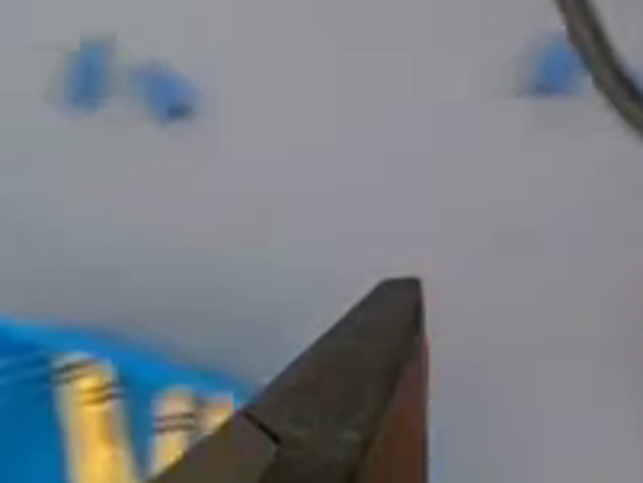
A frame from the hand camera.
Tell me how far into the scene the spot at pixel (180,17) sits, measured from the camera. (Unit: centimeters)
Estimated at 39.4 cm.
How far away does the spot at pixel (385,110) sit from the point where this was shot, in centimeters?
I'd say 38.2 cm.
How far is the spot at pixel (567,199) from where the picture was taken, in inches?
Its depth is about 14.7 in.
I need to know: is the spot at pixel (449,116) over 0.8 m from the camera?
No.
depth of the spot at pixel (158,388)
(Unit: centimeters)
40.1 cm or so.
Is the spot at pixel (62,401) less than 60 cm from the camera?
Yes.
